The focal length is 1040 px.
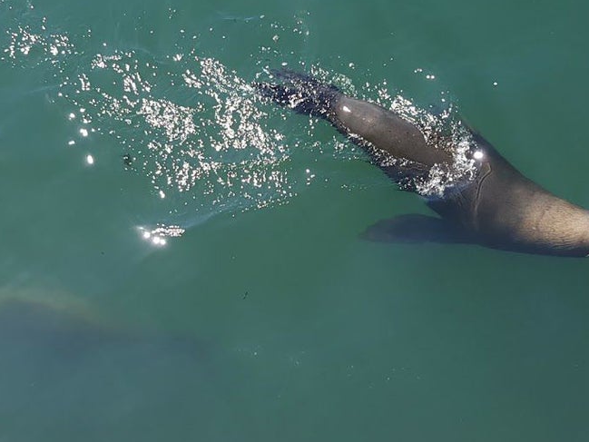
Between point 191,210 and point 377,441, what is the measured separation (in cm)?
208

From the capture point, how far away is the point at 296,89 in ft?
24.6

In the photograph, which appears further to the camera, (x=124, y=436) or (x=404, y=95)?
(x=404, y=95)

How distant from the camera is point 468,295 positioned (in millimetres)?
6708

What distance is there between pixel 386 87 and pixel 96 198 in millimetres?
2229

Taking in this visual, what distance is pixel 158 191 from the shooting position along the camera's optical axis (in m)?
7.15

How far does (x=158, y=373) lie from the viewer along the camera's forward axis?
6.25 metres

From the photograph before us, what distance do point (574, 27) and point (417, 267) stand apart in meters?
2.32

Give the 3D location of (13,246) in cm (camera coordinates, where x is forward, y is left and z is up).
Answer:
(687, 186, -17)

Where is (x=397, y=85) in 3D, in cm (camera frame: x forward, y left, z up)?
(759, -75, 98)

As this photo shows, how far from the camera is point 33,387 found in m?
6.24

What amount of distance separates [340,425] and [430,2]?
11.4ft

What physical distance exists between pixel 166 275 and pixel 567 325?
2.55m

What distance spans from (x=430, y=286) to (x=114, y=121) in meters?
2.56

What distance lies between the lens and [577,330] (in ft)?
21.4

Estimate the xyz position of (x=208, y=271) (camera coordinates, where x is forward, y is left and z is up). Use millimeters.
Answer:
(6735, 559, -328)

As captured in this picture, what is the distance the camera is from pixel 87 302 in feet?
21.6

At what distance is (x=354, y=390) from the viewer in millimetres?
6164

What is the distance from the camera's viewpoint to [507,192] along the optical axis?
6.98 m
